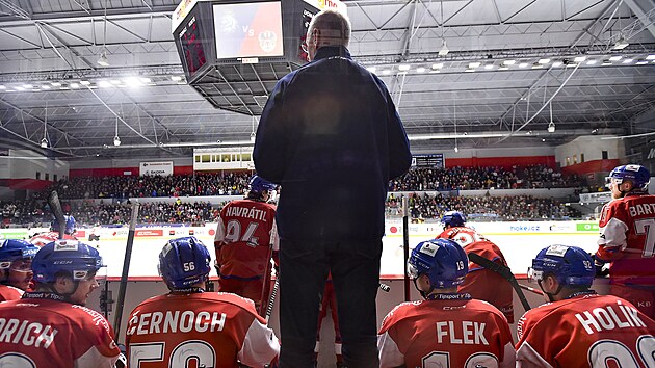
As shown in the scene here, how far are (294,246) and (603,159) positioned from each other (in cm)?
331

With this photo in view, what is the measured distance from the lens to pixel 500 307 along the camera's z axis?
105 inches

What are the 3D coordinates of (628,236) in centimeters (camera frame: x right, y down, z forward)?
(177, 31, 264)

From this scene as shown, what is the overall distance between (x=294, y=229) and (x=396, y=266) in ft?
6.11

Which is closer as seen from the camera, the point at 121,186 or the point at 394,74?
the point at 121,186

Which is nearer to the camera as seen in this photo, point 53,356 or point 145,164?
point 53,356

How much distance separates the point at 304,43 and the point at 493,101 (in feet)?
28.6

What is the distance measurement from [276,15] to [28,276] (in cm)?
279

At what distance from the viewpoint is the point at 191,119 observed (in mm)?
9242

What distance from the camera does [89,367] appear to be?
4.40ft

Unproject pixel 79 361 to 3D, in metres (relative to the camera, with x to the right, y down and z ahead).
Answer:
(-0.73, 0.52, 1.32)

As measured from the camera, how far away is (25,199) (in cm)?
344

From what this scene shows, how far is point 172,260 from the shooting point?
158cm

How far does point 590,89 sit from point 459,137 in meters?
2.32

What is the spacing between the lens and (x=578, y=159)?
14.0 feet

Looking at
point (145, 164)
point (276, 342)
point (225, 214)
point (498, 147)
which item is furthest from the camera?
point (498, 147)

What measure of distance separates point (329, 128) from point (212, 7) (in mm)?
3407

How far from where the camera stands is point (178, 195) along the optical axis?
4.87m

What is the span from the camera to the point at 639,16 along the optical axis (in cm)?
606

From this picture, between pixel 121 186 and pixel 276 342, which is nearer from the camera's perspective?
pixel 276 342

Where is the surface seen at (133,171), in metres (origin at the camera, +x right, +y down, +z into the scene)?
(-1.82, -0.12, 4.20)

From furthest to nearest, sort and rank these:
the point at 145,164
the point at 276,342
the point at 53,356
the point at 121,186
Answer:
1. the point at 145,164
2. the point at 121,186
3. the point at 276,342
4. the point at 53,356

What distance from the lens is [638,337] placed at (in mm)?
1263
